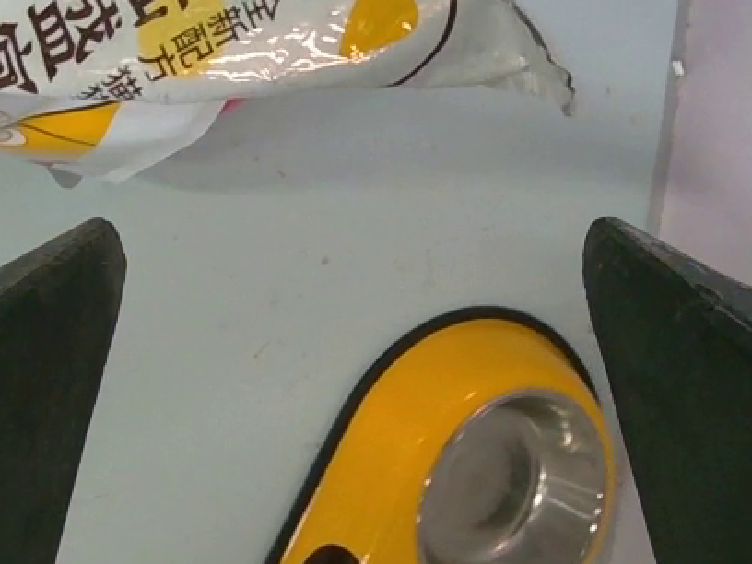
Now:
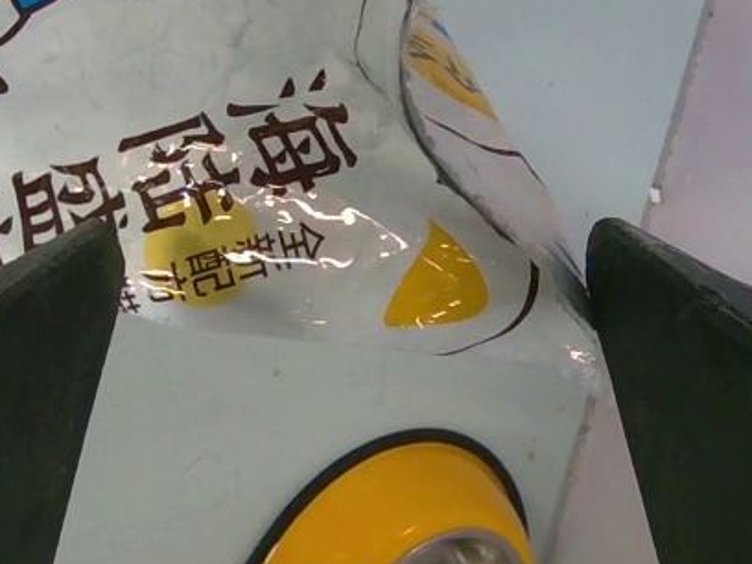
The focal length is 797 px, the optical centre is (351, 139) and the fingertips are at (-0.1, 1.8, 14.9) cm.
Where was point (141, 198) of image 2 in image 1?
[130, 2]
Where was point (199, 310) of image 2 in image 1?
[189, 81]
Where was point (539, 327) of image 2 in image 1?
[471, 37]
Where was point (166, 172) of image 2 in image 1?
out of view
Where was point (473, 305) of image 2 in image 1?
[409, 25]
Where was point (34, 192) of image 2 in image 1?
[45, 18]
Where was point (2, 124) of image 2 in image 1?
out of view
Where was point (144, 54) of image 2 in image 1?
out of view
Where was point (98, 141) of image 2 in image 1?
out of view
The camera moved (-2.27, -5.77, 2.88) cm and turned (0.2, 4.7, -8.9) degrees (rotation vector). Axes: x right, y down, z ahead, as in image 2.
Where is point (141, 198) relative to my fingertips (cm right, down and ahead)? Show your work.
In image 1: (130, 2)
Lens distortion: small
Corrected for the turn = (130, 2) rotated by (-0.2, -4.7, 8.9) degrees = (83, -37)
Disparity in y = -37 - 198 = -235 px
Pixels from centre = -37 - 139 = -176 px
Depth = (focal length * move down - pixels from centre * move ahead) / disparity = (797 * (-5.77) - (-176) * 2.88) / (-235) = (-4598.69 - (-506.88)) / (-235) = -4091.81 / (-235) = 17.4 cm
Right of the camera = (x - centre x) * depth / focal length = (141 - 351) * 17.4 / 797 = -4.6 cm
Down from the camera = (y - centre y) * depth / focal length = (198 - 139) * 17.4 / 797 = 1.3 cm
Offset = (right, down, depth) - fingertips = (-4.6, 1.3, 17.4) - (-0.1, 1.8, 14.9) = (-4.5, -0.5, 2.5) cm
Would closing now pinch that exact spot? no
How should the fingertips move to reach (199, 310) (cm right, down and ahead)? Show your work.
In image 1: (189, 81)
Lens distortion: small
Corrected for the turn = (189, 81) rotated by (-0.2, -4.7, 8.9) degrees = (131, 53)
Disparity in y = 53 - 310 = -257 px
Pixels from centre = 53 - 139 = -86 px
Depth = (focal length * move down - pixels from centre * move ahead) / disparity = (797 * (-5.77) - (-86) * 2.88) / (-257) = (-4598.69 - (-247.68)) / (-257) = -4351.01 / (-257) = 16.9 cm
Right of the camera = (x - centre x) * depth / focal length = (199 - 351) * 16.9 / 797 = -3.2 cm
Down from the camera = (y - centre y) * depth / focal length = (310 - 139) * 16.9 / 797 = 3.6 cm
Offset = (right, down, depth) - fingertips = (-3.2, 3.6, 16.9) - (-0.1, 1.8, 14.9) = (-3.1, 1.8, 2.0) cm
Would closing now pinch that exact spot? no
